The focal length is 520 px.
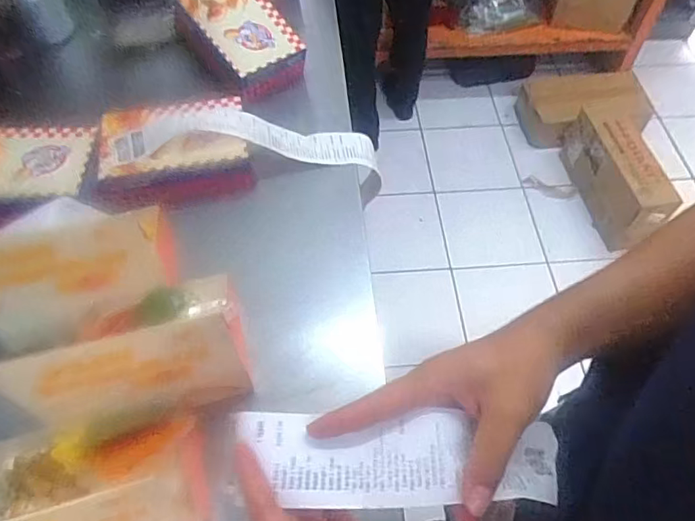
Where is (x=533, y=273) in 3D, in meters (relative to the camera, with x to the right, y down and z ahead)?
(0.556, 0.040, 1.563)

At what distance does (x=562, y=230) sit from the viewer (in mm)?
1625

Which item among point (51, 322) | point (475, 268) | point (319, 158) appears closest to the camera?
point (51, 322)

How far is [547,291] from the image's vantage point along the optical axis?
157.9 cm

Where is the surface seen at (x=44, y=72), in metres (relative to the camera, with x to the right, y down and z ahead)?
(-0.447, -0.278, 0.772)

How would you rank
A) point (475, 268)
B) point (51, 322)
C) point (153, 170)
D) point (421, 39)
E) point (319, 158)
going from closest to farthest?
point (51, 322) → point (153, 170) → point (319, 158) → point (475, 268) → point (421, 39)

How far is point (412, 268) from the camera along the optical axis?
1536 mm

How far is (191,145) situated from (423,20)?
1.322 metres

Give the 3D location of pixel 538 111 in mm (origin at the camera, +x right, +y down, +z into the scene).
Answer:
(671, -523, 1835)

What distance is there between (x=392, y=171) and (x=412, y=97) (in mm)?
283

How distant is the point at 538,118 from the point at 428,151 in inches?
16.30

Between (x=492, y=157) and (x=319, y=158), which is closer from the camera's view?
(x=319, y=158)

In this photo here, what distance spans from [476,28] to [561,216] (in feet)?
2.306

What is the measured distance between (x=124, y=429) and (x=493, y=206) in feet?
4.747

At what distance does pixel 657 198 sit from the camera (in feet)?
4.706

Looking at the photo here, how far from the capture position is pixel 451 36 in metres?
1.777

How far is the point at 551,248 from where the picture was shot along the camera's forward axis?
1577mm

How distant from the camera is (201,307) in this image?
0.496m

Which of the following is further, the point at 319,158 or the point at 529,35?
the point at 529,35

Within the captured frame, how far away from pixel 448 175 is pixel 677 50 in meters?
1.194

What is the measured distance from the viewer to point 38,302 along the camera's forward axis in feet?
1.540

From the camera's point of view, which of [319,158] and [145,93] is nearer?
[319,158]

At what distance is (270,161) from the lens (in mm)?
626
